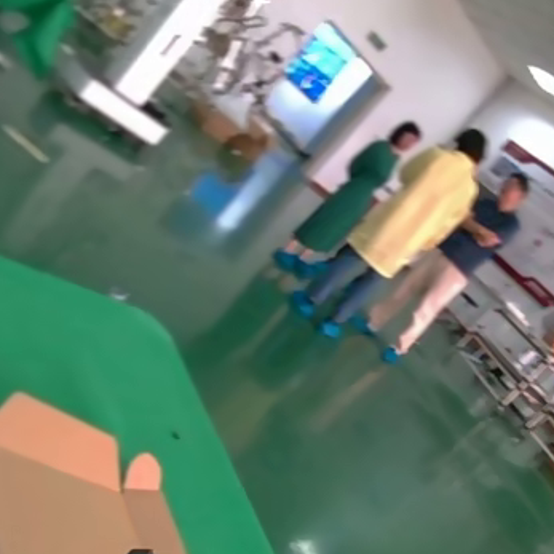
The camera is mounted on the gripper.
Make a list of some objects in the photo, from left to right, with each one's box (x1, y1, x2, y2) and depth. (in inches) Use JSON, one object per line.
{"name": "open cardboard box", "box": [192, 99, 273, 163], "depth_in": 223.4}
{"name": "blue display screen", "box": [286, 22, 358, 104], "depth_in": 231.7}

